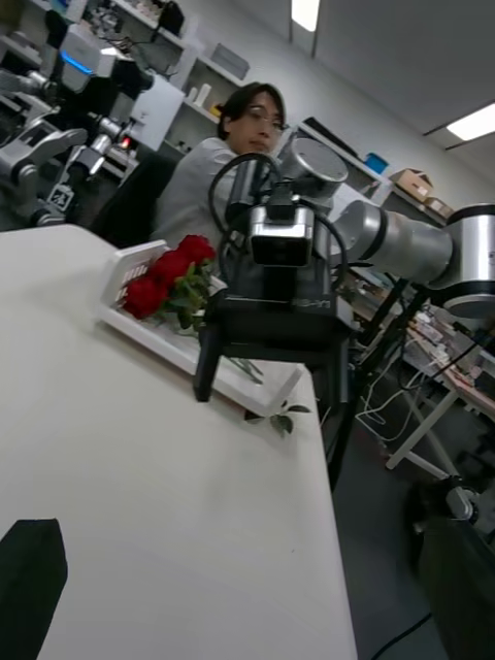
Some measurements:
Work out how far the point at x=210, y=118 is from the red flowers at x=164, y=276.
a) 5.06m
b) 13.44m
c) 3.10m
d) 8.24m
a) 5.06m
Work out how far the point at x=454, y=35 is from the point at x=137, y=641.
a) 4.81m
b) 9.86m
a) 4.81m
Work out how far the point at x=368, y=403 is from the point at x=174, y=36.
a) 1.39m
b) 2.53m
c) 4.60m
c) 4.60m
